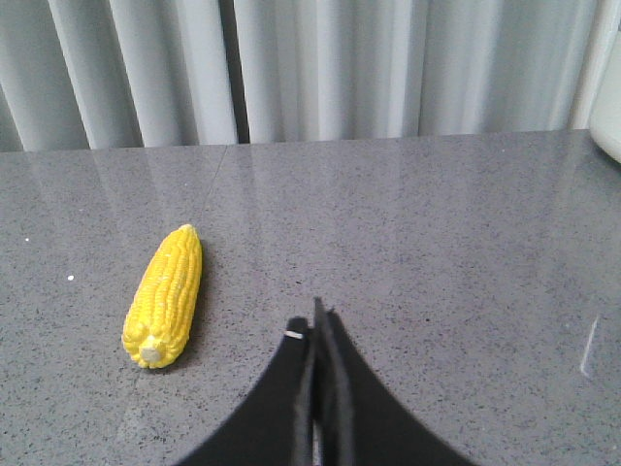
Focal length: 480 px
<question>if the hand moves 6 inches straight ahead, does it still fall short of the corn</question>
<answer>yes</answer>
<question>Find the left/right offset of the corn relative to the tips of the gripper. Report lengths in inches. Count left as positive.</question>
<answer>+4.6</answer>
